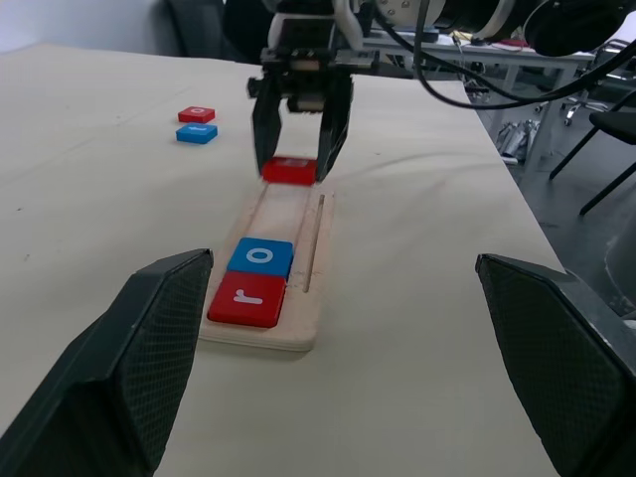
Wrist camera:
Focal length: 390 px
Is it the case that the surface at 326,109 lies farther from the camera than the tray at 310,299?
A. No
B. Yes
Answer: B
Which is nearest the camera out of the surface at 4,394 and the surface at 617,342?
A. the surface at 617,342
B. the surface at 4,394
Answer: A
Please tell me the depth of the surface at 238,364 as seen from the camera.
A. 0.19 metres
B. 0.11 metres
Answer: A
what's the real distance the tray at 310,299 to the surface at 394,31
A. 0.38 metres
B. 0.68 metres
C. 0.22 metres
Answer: C
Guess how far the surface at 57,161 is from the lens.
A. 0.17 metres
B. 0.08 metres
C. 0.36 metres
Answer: C
